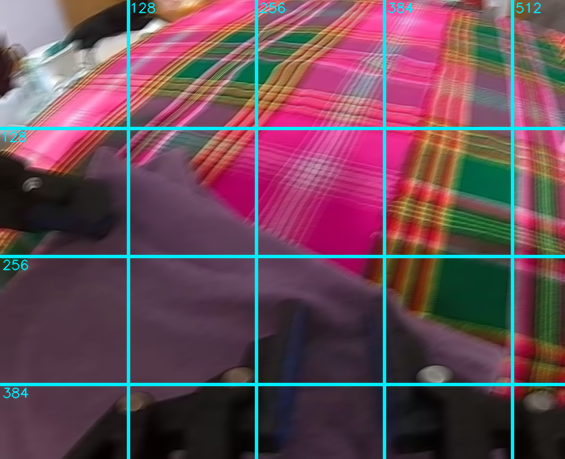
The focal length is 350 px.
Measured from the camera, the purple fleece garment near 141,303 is 16.2 centimeters away.
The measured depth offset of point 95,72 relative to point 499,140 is 19.1 centimeters.
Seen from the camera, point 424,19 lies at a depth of 34.2 centimeters.
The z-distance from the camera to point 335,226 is 17.0 centimeters.
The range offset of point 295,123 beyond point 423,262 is 8.0 centimeters.
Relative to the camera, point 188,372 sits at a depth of 13.6 centimeters.
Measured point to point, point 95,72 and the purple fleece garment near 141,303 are 37.2 centimeters apart.
